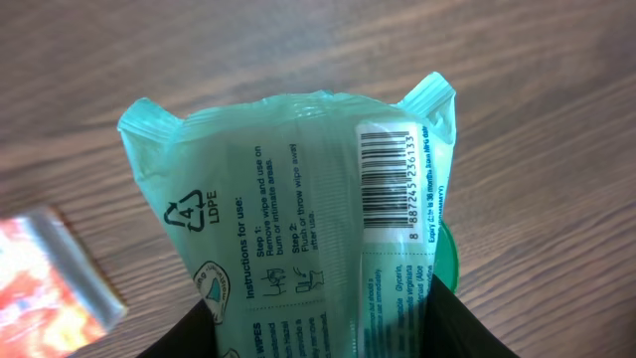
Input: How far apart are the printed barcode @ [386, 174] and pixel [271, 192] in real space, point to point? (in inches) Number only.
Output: 1.1
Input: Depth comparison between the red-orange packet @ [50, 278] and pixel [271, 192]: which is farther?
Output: red-orange packet @ [50, 278]
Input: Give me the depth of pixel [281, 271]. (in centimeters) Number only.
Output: 7.3
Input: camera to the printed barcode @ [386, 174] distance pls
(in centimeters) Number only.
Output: 7.7
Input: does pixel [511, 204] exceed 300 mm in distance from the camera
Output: nope
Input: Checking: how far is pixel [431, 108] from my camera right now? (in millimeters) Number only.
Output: 87
